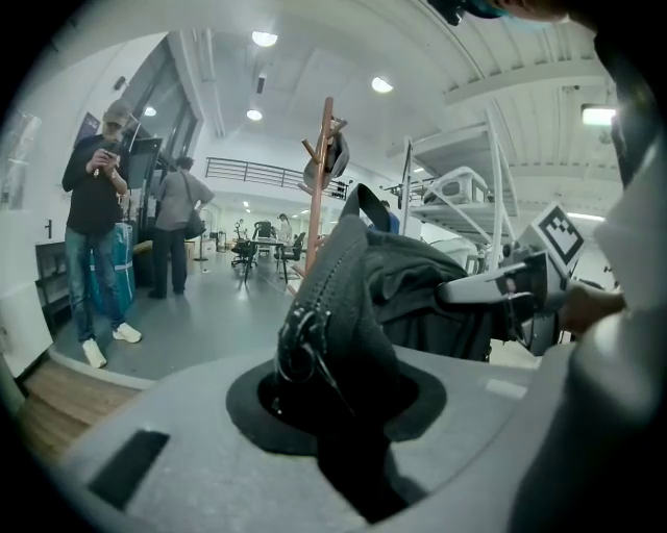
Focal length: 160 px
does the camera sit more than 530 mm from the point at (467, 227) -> Yes
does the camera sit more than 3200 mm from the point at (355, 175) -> Yes
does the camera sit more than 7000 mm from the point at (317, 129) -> No
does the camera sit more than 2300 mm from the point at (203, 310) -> No
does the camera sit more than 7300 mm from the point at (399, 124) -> No
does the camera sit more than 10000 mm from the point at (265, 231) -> No
